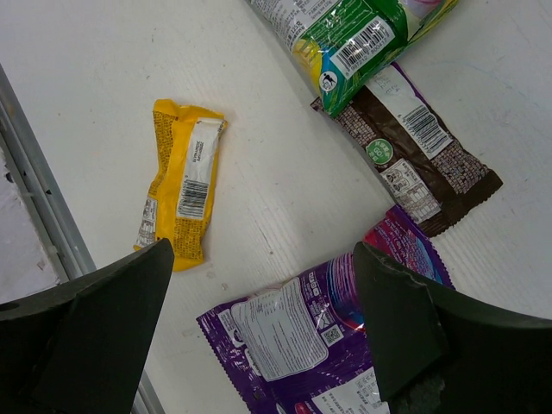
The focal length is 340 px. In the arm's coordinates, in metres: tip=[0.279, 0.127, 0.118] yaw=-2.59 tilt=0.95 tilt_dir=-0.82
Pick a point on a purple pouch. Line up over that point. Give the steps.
Purple pouch: pixel (288, 342)
Where the gripper would land: (305, 239)
Error right in the image: about -0.005 m
Error up in the image: about -0.066 m
Image right, in the arm's axes = (cos(yaw), sin(yaw)) = (cos(-2.59), sin(-2.59)) = (-0.852, -0.524)
Image up, in the arm's axes = (-sin(yaw), cos(yaw)) = (0.524, -0.852)
Move = error right * image right + error up * image up = -0.005 * (-0.852, -0.524) + (-0.066) * (0.524, -0.852) = (-0.030, 0.059) m
Target = tip + move = (0.279, 0.127) + (-0.030, 0.059) = (0.249, 0.186) m
Distance to move = sqrt((-0.030)^2 + 0.059^2) = 0.066 m
Lined up to begin with (within 0.02 m)? 0.066 >= 0.02, so no
